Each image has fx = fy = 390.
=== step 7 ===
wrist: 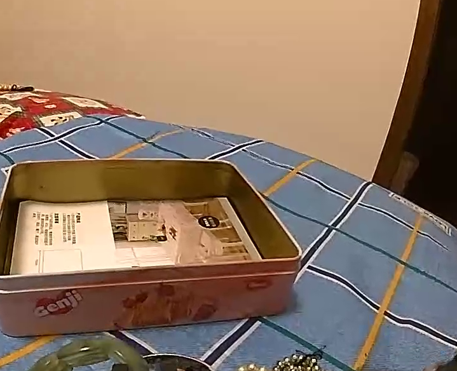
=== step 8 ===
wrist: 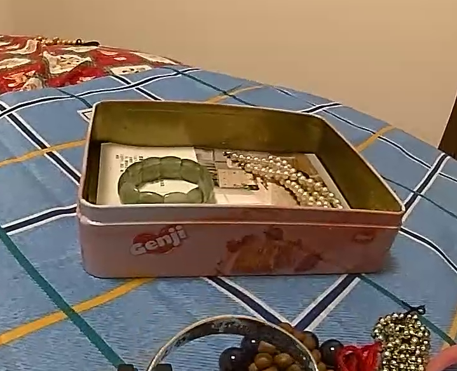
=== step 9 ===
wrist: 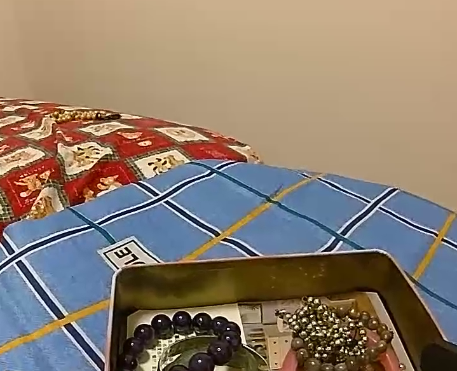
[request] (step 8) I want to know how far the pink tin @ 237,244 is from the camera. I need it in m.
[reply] 0.21
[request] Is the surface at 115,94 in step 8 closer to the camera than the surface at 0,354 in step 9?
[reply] Nope.
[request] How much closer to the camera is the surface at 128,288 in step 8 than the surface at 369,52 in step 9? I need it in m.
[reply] 0.96
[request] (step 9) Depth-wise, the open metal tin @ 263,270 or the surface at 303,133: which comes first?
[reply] open metal tin @ 263,270
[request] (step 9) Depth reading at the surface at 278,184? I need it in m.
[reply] 0.42
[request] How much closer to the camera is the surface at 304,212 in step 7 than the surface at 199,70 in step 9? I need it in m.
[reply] 1.13
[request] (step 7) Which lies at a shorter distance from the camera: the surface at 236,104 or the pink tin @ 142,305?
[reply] pink tin @ 142,305
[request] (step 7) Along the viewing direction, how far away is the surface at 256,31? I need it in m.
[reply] 1.32
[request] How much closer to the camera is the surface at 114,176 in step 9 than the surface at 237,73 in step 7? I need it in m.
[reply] 0.94
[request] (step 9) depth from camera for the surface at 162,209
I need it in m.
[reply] 0.37
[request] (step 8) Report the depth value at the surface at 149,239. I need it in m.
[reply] 0.19
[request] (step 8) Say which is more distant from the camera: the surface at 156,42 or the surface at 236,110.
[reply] surface at 156,42
